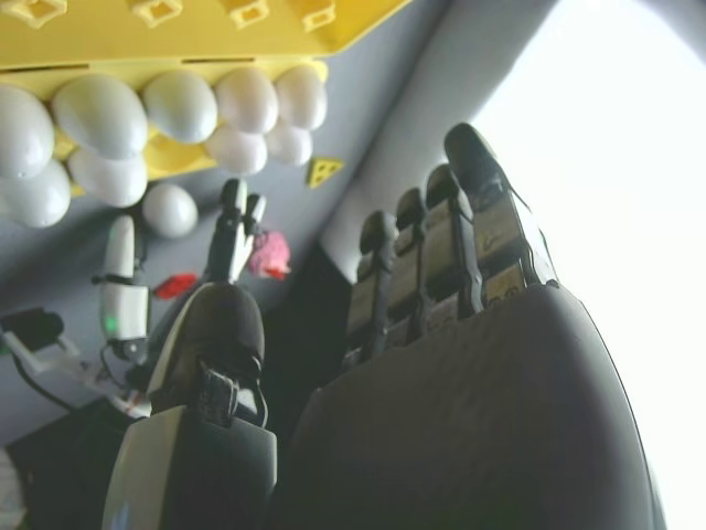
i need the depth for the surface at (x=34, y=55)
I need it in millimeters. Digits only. 161
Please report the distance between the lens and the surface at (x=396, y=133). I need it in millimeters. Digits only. 475
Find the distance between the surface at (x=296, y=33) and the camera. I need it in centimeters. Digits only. 24.8
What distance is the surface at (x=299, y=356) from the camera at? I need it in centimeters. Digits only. 88.3
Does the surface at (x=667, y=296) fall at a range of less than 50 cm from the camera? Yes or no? Yes
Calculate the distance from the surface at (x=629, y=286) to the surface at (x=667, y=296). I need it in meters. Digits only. 0.035
